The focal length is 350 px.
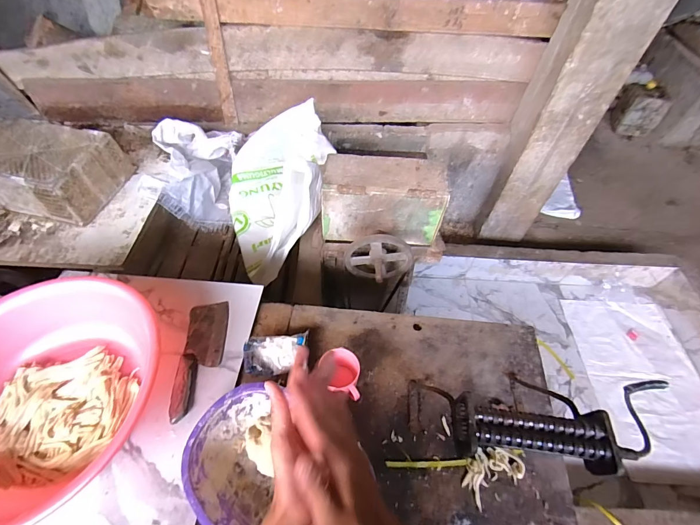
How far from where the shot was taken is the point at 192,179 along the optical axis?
140.3cm

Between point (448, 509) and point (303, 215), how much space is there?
83.8cm

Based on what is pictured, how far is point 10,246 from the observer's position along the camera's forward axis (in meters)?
1.148

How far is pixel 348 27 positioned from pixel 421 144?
60.1cm

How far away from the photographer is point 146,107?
62.37 inches

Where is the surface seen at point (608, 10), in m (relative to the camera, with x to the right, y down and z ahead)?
(0.832, -0.813, 1.134)

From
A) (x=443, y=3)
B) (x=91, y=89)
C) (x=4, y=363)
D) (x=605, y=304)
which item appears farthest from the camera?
(x=605, y=304)

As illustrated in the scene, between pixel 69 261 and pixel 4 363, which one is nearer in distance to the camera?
pixel 4 363

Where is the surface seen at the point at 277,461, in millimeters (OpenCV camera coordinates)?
(-67, 184, 326)

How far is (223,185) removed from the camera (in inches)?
62.78

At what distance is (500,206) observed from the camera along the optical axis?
185.3 centimetres

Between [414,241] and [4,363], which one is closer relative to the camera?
[4,363]

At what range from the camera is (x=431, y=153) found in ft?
5.750

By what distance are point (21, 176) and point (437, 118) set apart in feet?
5.382

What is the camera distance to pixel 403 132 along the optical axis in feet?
5.486

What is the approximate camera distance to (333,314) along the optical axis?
0.788 m

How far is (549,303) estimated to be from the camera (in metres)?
1.848

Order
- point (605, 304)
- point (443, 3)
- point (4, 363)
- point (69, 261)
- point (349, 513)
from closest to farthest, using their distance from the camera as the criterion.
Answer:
point (349, 513) → point (4, 363) → point (69, 261) → point (443, 3) → point (605, 304)

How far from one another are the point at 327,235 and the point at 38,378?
75.1cm

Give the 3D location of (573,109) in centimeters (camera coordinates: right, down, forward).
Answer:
(89.1, -61.2, 140.8)

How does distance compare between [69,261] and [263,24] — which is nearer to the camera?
[69,261]

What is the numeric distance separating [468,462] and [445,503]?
0.249 ft

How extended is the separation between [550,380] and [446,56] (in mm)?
1495
